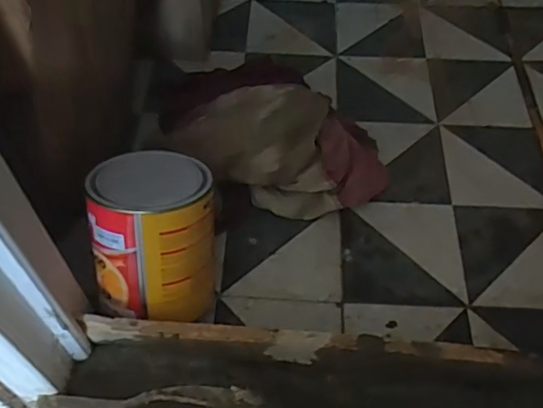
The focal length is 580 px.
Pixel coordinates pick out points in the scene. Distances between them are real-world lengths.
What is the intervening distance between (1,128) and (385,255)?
1.294 ft

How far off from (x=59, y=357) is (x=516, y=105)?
613mm

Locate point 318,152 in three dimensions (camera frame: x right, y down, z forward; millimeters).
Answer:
(48, -52, 586)

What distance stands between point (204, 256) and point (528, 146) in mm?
434

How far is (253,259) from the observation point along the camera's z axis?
0.610m

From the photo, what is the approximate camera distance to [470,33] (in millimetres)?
854

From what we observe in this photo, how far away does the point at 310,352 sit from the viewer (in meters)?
0.466

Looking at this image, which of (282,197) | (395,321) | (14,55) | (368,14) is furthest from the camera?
(368,14)

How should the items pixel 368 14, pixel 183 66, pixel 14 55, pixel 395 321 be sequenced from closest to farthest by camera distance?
pixel 14 55, pixel 395 321, pixel 183 66, pixel 368 14

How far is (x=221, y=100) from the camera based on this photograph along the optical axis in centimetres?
62.9

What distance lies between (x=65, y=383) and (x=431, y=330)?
1.096ft

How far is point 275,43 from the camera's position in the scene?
823 mm

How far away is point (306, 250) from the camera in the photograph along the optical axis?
61.6cm

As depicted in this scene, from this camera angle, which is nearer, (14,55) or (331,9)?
(14,55)

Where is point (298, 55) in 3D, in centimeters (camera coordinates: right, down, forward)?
(3.8, -20.7, 81.1)

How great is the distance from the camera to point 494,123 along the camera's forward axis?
0.727 m

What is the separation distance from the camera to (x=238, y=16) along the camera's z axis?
861 millimetres

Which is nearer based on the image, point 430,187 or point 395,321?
point 395,321

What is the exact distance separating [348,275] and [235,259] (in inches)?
4.68

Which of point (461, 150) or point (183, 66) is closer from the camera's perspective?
point (461, 150)

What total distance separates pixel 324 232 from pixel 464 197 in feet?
0.549

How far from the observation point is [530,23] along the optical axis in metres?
0.840

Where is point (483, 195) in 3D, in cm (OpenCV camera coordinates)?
(23.9, -1.0, 65.2)
